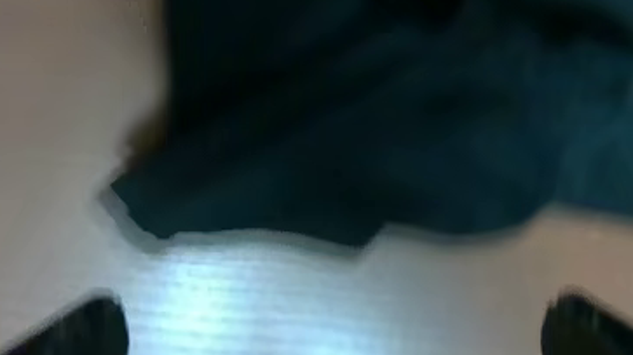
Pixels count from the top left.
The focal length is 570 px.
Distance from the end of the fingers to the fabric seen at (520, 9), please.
About 15.3cm from the fabric seen at (520, 9).

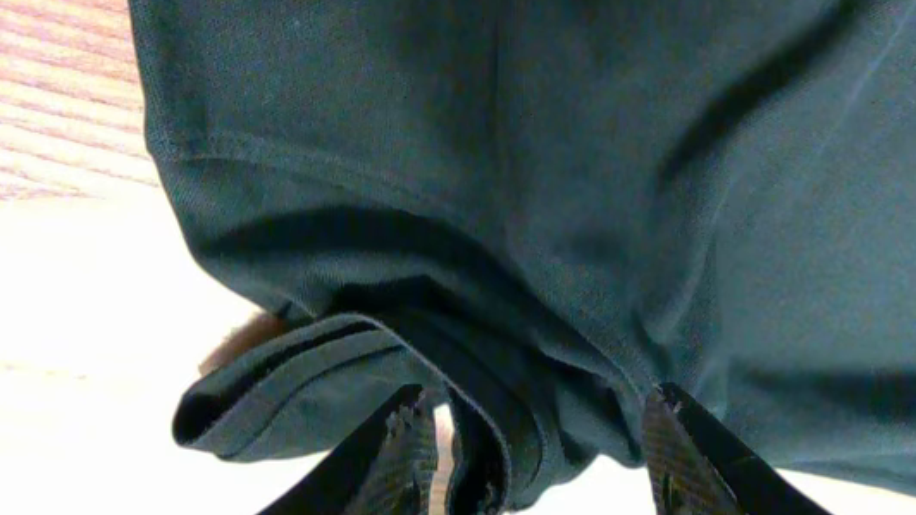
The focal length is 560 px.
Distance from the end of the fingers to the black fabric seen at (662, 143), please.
About 9.7cm from the black fabric seen at (662, 143).

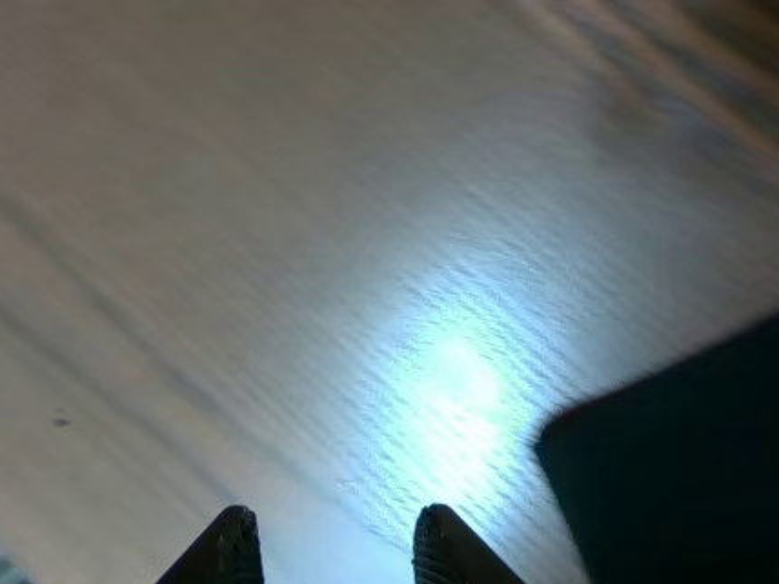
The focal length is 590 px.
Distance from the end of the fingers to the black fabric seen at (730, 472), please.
About 14.9cm from the black fabric seen at (730, 472).

